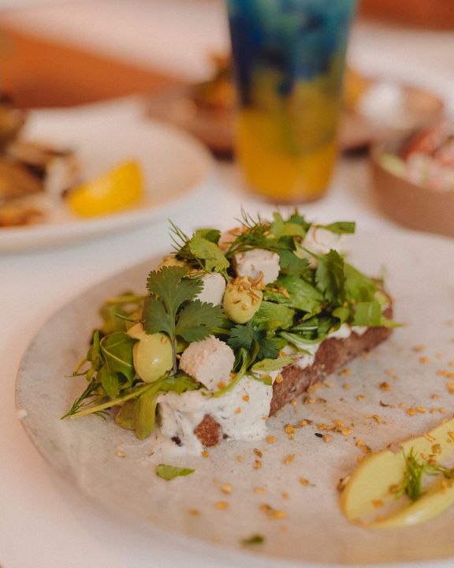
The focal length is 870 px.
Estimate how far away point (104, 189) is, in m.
0.570
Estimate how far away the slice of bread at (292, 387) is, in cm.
39.3
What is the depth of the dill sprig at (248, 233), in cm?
38.7
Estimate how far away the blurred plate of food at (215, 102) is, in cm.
68.7
